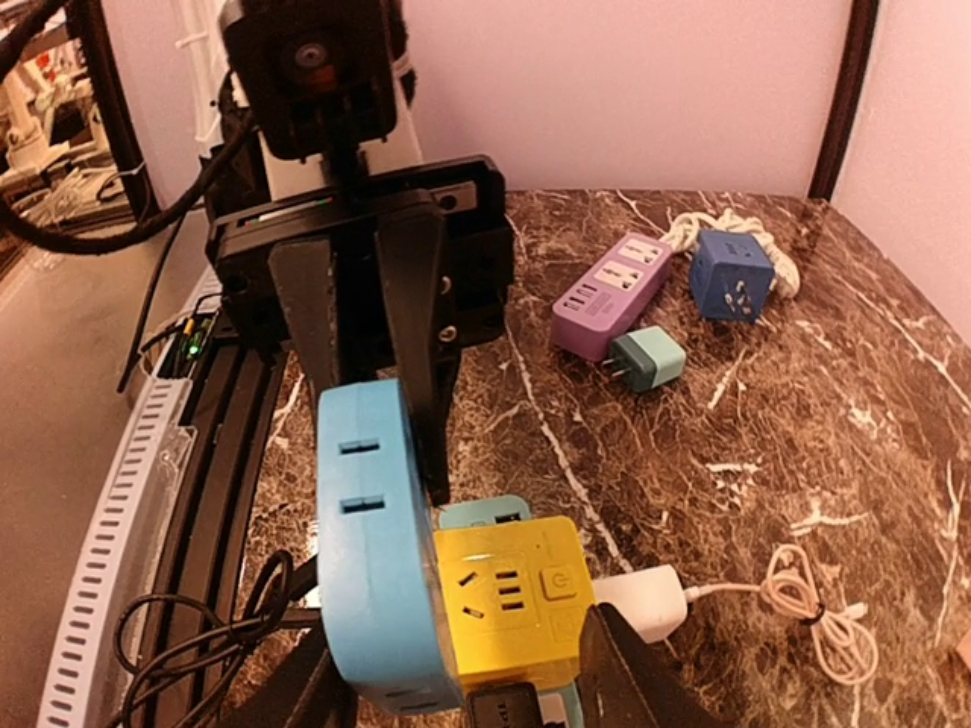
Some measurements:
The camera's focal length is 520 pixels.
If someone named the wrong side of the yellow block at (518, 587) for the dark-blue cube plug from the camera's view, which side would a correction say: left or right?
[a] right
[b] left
a
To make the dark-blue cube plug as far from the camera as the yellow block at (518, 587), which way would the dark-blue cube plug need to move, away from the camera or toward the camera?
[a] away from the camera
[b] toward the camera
b
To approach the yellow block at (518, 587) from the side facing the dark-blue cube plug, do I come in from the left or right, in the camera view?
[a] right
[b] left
a
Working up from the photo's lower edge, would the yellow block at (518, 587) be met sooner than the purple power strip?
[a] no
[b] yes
b
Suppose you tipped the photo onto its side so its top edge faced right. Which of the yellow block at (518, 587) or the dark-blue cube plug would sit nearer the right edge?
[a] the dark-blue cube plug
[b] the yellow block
a
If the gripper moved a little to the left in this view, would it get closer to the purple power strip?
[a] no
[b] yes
a
